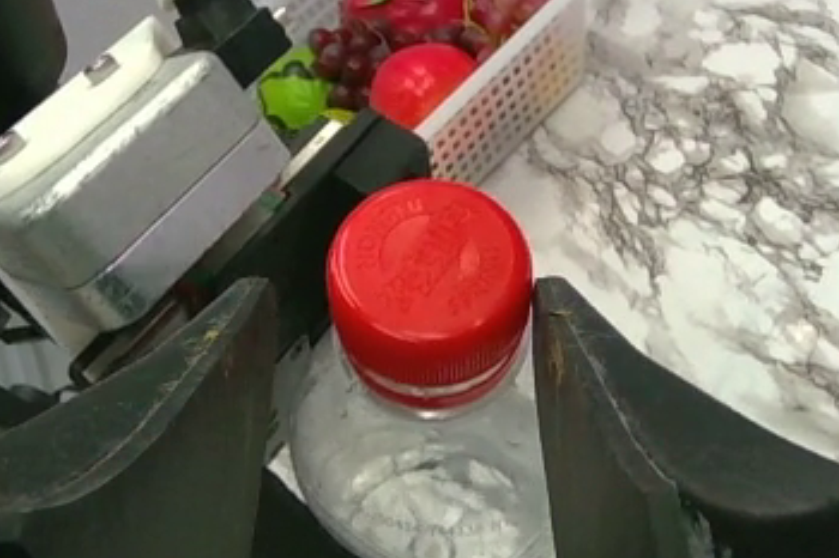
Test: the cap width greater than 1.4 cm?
yes
